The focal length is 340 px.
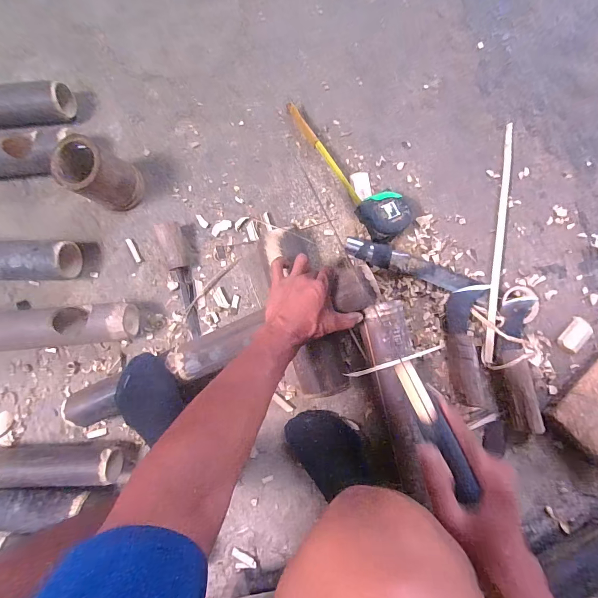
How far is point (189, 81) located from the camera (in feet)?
2.100

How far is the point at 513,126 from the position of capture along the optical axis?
60.2cm

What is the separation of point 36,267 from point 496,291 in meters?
0.775

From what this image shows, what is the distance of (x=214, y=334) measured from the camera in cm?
51.2

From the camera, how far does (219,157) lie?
24.67 inches

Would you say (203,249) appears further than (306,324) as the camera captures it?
Yes

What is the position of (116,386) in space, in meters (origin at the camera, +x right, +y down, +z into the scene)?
(-0.288, 0.137, 0.529)

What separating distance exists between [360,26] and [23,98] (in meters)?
0.625

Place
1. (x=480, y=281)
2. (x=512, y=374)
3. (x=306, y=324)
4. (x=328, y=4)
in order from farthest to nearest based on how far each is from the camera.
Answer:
(x=328, y=4) > (x=480, y=281) > (x=512, y=374) > (x=306, y=324)

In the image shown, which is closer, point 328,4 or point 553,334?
point 553,334

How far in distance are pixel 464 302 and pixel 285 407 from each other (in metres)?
0.356

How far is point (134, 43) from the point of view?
63.9cm

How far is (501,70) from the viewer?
611 millimetres

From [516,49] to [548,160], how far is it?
8.32 inches

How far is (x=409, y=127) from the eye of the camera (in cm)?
61.6

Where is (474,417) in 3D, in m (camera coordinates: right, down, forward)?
(0.289, 0.194, 0.552)

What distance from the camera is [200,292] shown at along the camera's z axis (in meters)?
0.607

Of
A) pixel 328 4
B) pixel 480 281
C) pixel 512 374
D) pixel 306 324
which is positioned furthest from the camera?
pixel 328 4

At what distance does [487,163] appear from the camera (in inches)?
23.72

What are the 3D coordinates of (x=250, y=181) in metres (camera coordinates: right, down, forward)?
(-0.089, -0.216, 0.619)

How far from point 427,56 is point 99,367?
83.1 cm

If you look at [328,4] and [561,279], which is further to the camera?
[328,4]

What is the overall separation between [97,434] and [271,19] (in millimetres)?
839
